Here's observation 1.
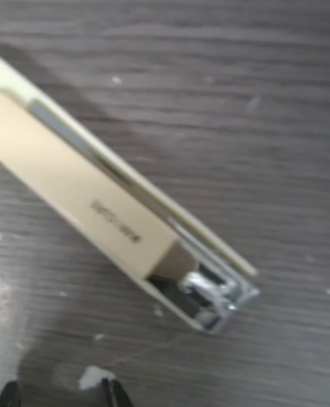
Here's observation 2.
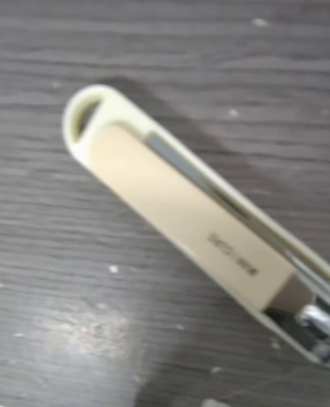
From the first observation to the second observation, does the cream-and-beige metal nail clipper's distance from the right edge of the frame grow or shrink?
Shrink.
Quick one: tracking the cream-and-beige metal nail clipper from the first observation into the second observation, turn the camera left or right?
Right.
